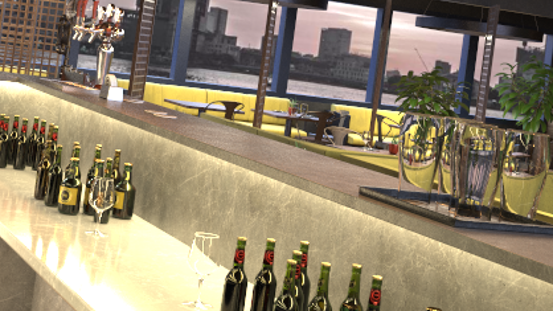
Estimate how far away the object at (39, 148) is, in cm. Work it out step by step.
Edge pixels: (45, 120), (34, 171)
Physical size ≈ 26.2 cm
Size in the image = √((45 − 34)² + (171 − 120)²) = 52 px
Focal length ≈ 1170 px
Distance from the camera = focal length × physical size / size in the image = 1170 × 26.2 / 52 = 589.5 cm
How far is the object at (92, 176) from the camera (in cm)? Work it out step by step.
Edge pixels: (101, 150), (84, 203)
Physical size ≈ 23.7 cm
Size in the image = √((101 − 84)² + (203 − 150)²) = 56 px
Distance from the camera = focal length × physical size / size in the image = 1170 × 23.7 / 56 = 495.2 cm
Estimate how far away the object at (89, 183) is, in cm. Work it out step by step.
Edge pixels: (100, 161), (84, 213)
Physical size ≈ 22.4 cm
Size in the image = √((100 − 84)² + (213 − 161)²) = 54 px
Distance from the camera = focal length × physical size / size in the image = 1170 × 22.4 / 54 = 485.3 cm
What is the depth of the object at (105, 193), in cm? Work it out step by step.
Edge pixels: (106, 159), (104, 221)
Physical size ≈ 24.2 cm
Size in the image = √((106 − 104)² + (221 − 159)²) = 62 px
Distance from the camera = focal length × physical size / size in the image = 1170 × 24.2 / 62 = 456.7 cm
